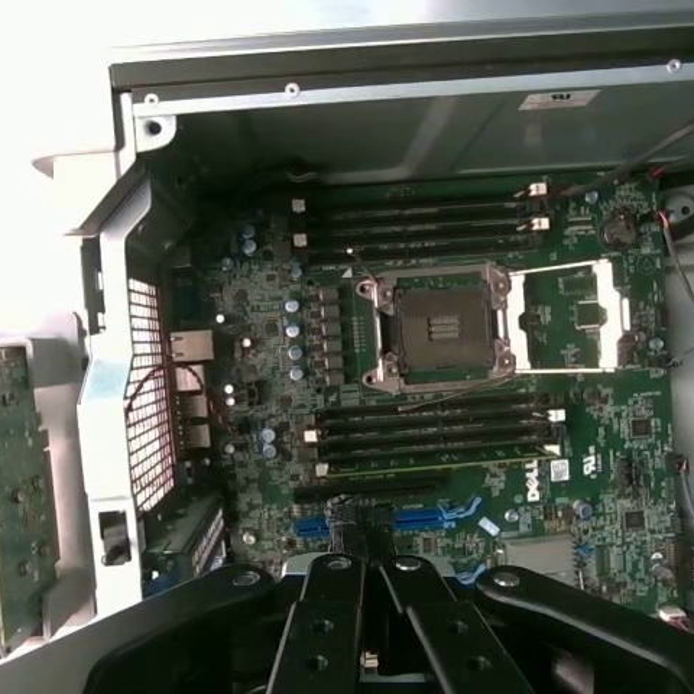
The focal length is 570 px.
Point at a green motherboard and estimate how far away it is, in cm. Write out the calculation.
Pixel: (362, 372)
Opposite edges: (216, 413), (668, 390)
Size in the image = √((668 - 216)² + (413 - 390)²) = 453 px
Actual size ≈ 28.4 cm
Distance = focal length × actual size / size in the image = 570 × 28.4 / 453 = 35.7 cm
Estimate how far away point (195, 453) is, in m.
0.342
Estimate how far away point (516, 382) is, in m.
0.354
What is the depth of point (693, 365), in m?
0.371
